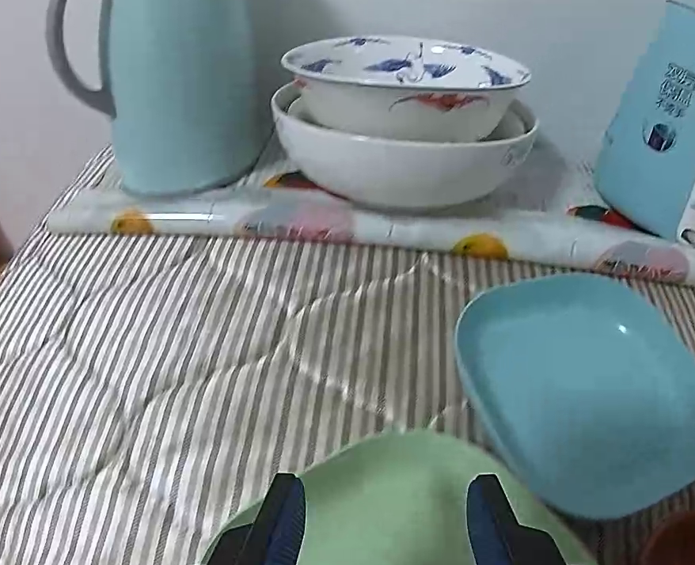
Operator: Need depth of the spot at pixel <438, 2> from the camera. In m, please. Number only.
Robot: 0.383
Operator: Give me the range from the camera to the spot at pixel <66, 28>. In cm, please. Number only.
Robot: 40.3
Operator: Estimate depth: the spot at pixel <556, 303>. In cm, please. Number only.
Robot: 27.0
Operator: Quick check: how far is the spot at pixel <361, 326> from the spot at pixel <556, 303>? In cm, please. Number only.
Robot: 11.7
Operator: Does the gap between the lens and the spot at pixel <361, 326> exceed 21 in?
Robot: No.
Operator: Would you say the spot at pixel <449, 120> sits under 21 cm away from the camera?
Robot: No.
